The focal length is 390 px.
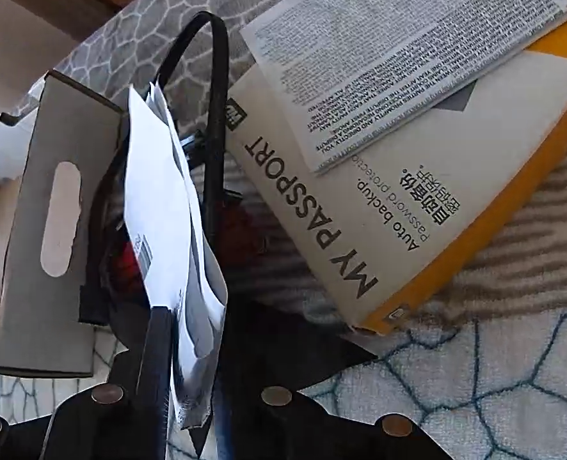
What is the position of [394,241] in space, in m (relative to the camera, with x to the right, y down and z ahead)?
(0.030, 0.003, 0.102)

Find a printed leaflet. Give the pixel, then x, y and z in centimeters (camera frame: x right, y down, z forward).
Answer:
(406, 41), at (4.2, -5.7, 11.1)

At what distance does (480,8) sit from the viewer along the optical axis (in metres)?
0.10

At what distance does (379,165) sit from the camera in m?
0.11

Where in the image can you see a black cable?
(219, 79)

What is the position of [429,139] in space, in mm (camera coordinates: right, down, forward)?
(42, -24, 103)

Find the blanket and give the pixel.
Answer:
(546, 367)

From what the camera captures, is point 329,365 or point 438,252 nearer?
point 438,252

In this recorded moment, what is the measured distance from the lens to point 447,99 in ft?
0.34

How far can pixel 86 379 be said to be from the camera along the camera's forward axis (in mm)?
197

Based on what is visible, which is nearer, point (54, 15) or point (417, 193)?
point (417, 193)

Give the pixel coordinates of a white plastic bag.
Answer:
(175, 239)

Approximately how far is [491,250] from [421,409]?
5.8 cm

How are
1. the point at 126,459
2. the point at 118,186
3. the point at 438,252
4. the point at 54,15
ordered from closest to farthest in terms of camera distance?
the point at 126,459
the point at 438,252
the point at 118,186
the point at 54,15

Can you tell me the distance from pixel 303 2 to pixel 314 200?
7.9cm

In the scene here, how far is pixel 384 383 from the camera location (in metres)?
0.13

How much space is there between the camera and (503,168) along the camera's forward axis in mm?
92

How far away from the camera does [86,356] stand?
0.20 meters

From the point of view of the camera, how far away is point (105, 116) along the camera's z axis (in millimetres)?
236

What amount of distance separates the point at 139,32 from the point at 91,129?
107 millimetres
